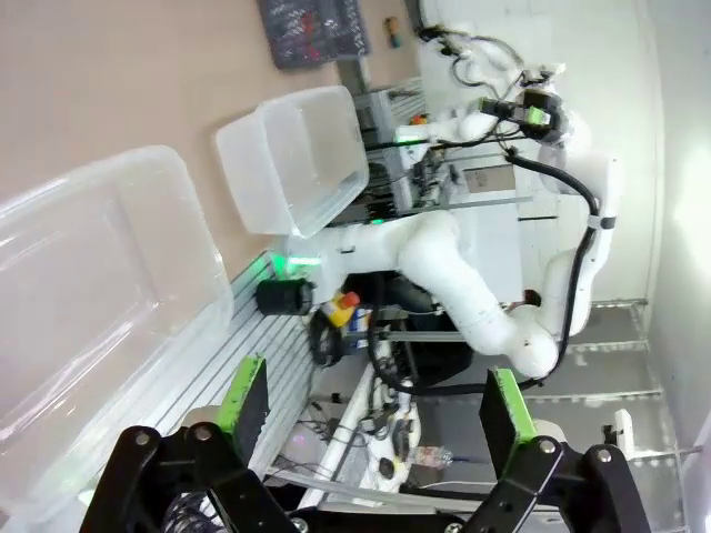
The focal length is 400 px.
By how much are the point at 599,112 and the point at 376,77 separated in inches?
83.92

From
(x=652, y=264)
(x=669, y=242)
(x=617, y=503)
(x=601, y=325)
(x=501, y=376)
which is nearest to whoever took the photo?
(x=617, y=503)

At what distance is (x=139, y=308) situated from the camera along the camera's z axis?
427 millimetres

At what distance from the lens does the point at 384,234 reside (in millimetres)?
885

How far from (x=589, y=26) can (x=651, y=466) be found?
334.6 cm

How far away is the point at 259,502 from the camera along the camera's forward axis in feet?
0.248

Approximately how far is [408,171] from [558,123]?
1.369m

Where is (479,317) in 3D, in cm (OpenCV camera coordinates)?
(25.4, 9.2, 80.1)

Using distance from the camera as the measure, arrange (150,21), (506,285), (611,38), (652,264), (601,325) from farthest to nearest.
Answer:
(601,325), (652,264), (611,38), (506,285), (150,21)

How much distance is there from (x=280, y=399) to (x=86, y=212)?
0.666 m

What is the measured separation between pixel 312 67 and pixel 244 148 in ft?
1.395

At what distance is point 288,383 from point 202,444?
2.922 feet

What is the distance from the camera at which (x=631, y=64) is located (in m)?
2.399

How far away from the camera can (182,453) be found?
89 millimetres

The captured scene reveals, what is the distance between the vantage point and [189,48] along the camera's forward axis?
49.1cm

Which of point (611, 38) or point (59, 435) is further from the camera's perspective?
point (611, 38)

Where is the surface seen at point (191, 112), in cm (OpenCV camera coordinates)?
(-23.1, -22.5, 50.6)

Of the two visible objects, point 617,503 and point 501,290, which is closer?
point 617,503

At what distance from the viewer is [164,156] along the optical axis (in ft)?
1.153

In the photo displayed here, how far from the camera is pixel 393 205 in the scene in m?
2.040

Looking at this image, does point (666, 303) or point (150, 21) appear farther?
point (666, 303)

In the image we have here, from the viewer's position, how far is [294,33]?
0.628m

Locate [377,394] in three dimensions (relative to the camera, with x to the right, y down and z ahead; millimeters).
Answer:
(63, 360, 1147)
